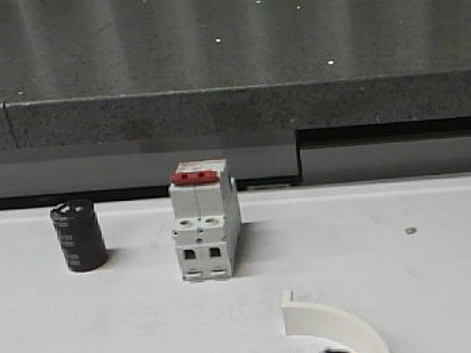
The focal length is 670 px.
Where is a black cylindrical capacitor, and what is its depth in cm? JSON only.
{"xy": [76, 223], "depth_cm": 47.8}
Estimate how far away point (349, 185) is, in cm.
58.1
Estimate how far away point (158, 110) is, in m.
0.539
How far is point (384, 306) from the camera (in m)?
0.427
